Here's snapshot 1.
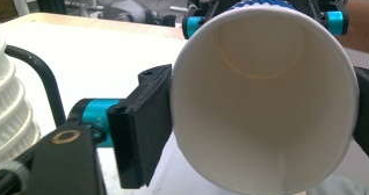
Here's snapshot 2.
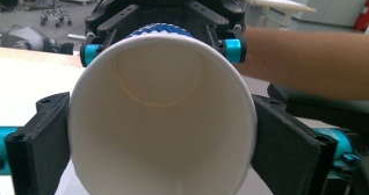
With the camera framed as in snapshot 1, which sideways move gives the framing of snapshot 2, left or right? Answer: Right
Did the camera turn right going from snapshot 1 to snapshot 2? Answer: Yes
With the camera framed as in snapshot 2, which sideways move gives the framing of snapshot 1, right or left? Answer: Left
